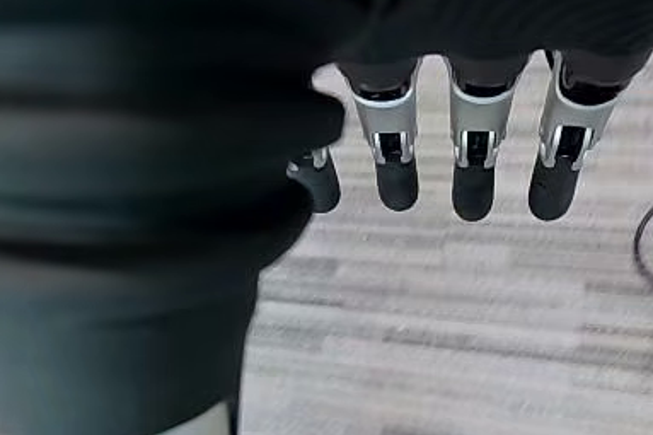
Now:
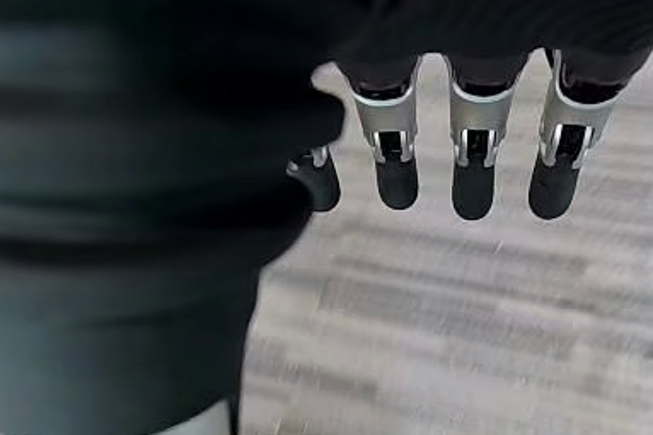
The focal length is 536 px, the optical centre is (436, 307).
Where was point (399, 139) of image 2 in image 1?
on the gripper
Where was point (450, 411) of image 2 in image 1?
hidden
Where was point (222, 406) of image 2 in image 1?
on the gripper
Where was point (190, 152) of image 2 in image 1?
on the gripper
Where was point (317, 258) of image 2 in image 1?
hidden
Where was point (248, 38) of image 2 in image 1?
on the gripper
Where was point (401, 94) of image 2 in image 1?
on the gripper
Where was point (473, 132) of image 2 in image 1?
on the gripper
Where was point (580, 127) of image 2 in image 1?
on the gripper
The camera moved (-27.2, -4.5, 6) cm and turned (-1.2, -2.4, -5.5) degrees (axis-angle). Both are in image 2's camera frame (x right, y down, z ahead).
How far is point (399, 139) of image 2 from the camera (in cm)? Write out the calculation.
In image 1: it moves with the camera, so can't triangulate
Estimated depth: about 16.2 cm
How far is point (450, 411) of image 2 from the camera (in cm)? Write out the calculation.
In image 1: hidden, so can't triangulate
Estimated depth: about 59.2 cm
